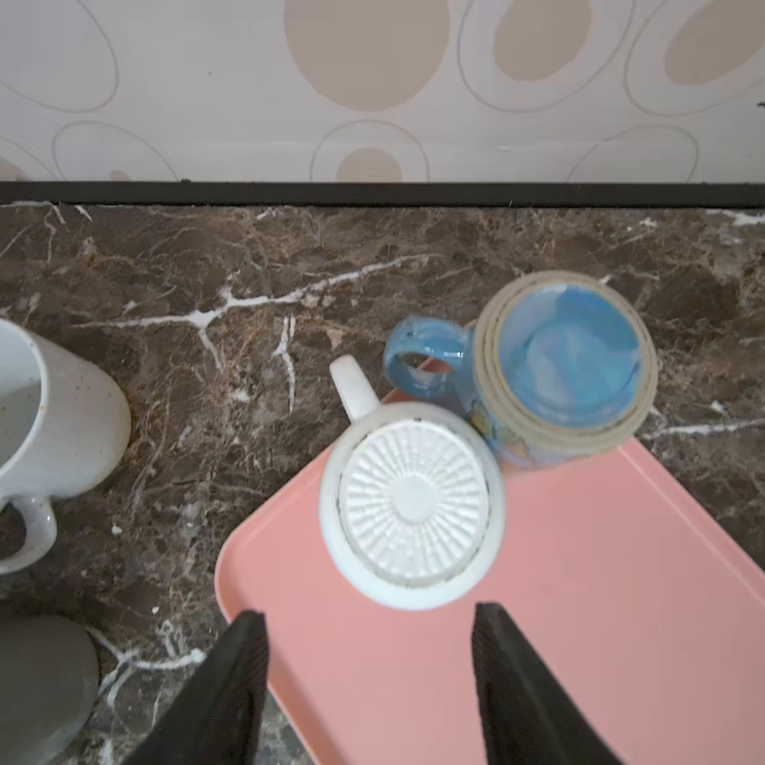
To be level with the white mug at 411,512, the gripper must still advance 3.8 in.
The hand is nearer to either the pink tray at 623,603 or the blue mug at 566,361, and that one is the blue mug.
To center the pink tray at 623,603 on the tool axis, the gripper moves 6.3 in right and 5.9 in down.
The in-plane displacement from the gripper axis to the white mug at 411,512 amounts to 0.9 in right and 2.2 in down.
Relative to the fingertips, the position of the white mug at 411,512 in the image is higher.
